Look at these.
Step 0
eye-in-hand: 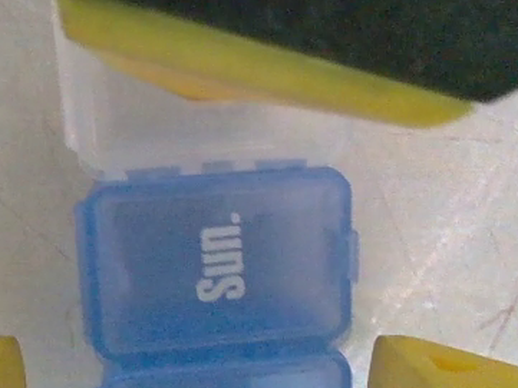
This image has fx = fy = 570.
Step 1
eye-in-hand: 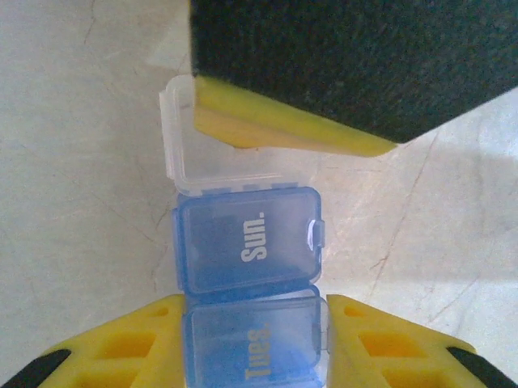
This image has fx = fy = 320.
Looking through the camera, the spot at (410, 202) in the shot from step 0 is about eleven centimetres away.
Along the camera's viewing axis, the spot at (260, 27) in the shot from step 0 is four centimetres out.
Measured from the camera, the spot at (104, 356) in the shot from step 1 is six centimetres away.
